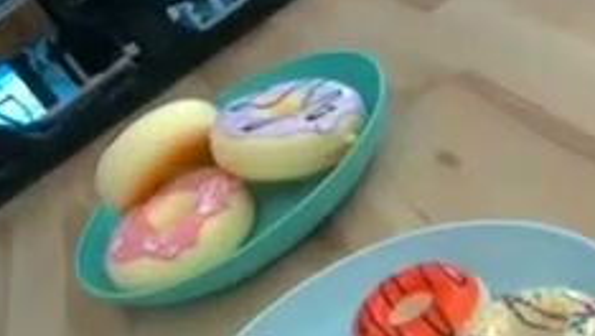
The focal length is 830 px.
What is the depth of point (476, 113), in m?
0.409
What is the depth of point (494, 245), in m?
0.286
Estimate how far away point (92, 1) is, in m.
0.665
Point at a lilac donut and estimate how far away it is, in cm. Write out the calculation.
Position in the image: (286, 131)
Edges: (212, 129), (357, 129)
Size in pixels = 357 − 212 = 145 px
True size ≈ 7.6 cm
Distance = focal length × true size / size in pixels = 830 × 7.6 / 145 = 43.5 cm
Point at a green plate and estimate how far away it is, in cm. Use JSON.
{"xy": [296, 217], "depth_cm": 37.6}
